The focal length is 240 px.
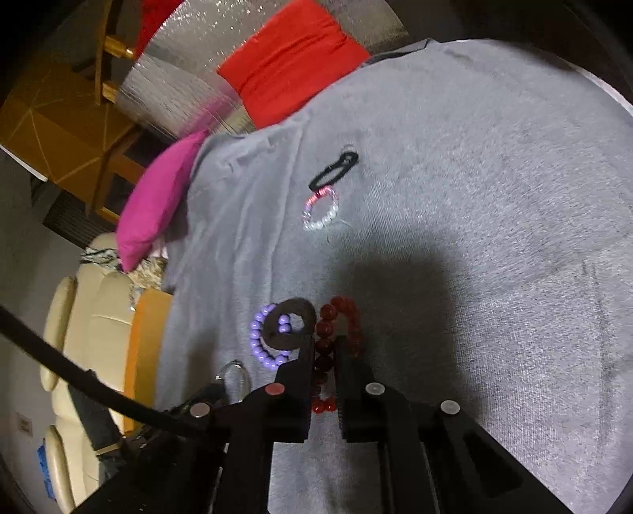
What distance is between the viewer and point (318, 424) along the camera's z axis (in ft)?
0.486

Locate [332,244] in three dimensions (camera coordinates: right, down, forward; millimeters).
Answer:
(10, -29, 207)

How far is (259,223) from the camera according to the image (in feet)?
1.020

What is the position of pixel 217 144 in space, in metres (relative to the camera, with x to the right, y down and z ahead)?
(-0.281, -0.365, 0.547)

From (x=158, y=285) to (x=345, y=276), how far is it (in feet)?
2.310

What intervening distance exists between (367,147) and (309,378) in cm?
23.9

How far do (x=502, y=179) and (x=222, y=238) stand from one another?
39.3cm

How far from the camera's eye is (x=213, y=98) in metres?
0.669

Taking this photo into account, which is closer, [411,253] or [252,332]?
[411,253]

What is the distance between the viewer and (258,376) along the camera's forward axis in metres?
0.203

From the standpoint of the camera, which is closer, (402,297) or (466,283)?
(466,283)

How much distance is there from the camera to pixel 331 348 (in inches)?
4.63

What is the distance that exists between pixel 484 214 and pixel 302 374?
14.9 cm

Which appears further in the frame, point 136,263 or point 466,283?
point 136,263

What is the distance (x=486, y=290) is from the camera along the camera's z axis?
0.118 meters

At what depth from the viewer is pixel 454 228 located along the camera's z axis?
0.475 ft

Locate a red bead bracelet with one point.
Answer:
(341,308)

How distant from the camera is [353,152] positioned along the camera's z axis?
231 mm
